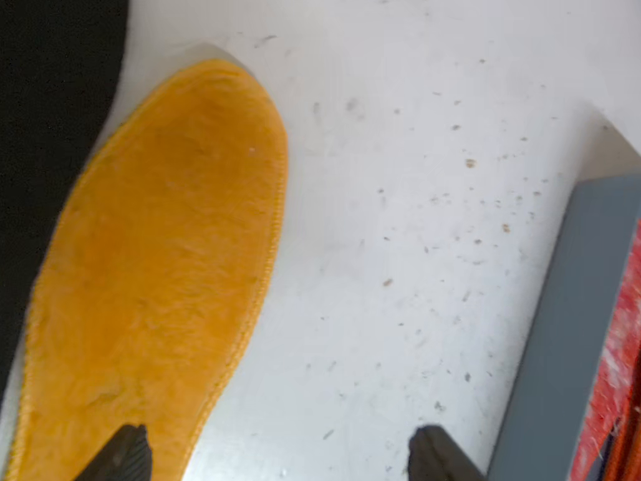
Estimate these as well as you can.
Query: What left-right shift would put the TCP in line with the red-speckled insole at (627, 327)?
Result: Roughly 215 mm right for the red-speckled insole at (627, 327).
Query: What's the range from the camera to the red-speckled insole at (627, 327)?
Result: That's 260 mm.
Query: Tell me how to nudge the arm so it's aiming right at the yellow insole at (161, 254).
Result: Move 43 mm left and 8 mm up.
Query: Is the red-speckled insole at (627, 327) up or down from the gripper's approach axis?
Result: To aim directly at the red-speckled insole at (627, 327), the end effector must shift, in its own frame, down.
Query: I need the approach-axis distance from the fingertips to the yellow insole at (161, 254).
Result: 63 mm more.
